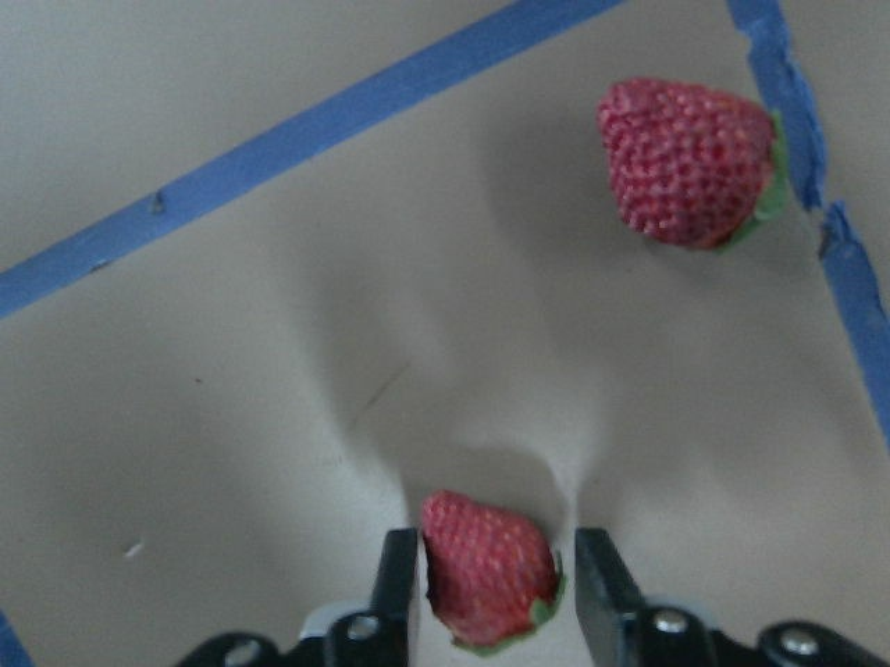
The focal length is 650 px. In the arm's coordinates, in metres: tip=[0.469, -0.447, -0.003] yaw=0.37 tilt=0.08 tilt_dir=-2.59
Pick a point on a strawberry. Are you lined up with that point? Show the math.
Strawberry: pixel (697, 152)
Spot straight below the gripper: (496, 567)
Offset right in the image ≈ 0.037 m
Offset up in the image ≈ 0.094 m
Image right, in the arm's axes = (cos(yaw), sin(yaw)) = (cos(0.37), sin(0.37)) = (0.932, 0.362)
Image up, in the arm's axes = (-sin(yaw), cos(yaw)) = (-0.362, 0.932)
Move = offset right × image right + offset up × image up = 0.037 × (0.932, 0.362) + 0.094 × (-0.362, 0.932) = (0.000, 0.101) m
New position = tip + move = (0.469, -0.447) + (0.000, 0.101) = (0.469, -0.346) m
Length of the move = √(0.000² + 0.101²) = 0.101 m
Lined up (within 0.02 m)? 0.101 ≥ 0.02, so no
